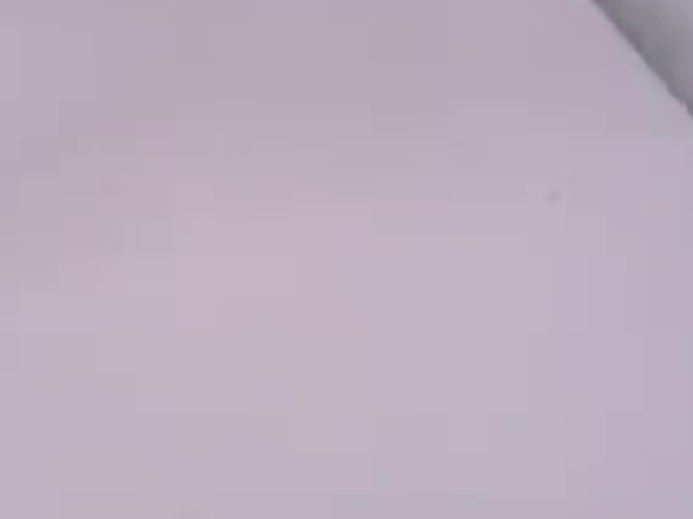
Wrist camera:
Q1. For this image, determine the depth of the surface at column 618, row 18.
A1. Somewhere near 478 millimetres.

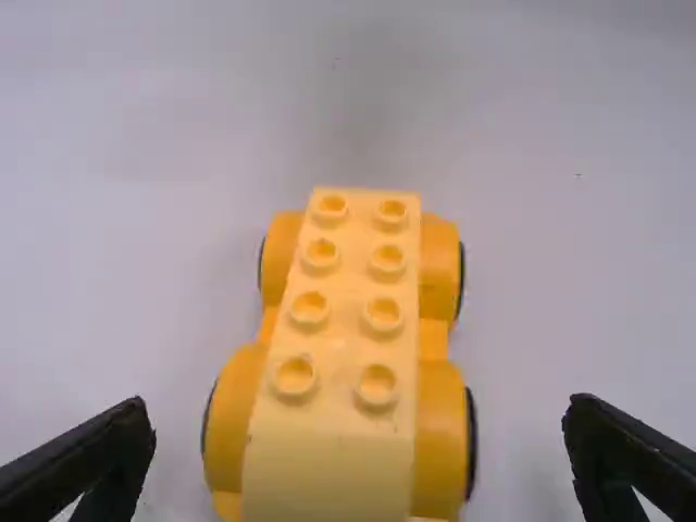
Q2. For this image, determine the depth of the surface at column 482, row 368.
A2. Somewhere near 131 millimetres.

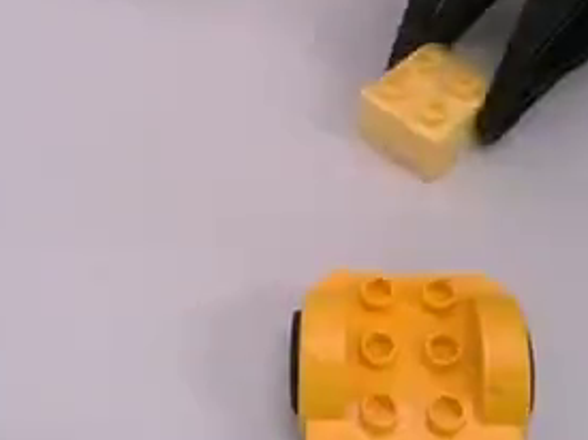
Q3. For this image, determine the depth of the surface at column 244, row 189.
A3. Somewhere near 273 millimetres.

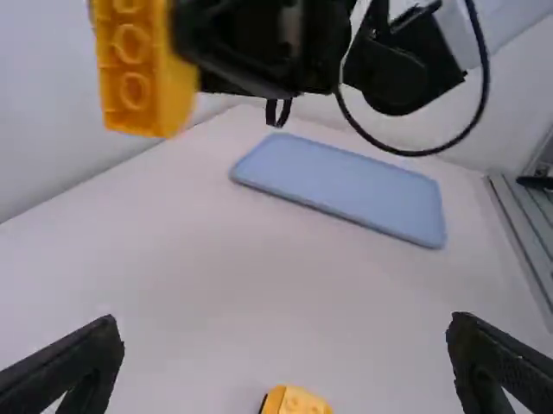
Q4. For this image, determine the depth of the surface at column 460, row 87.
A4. Somewhere near 767 millimetres.

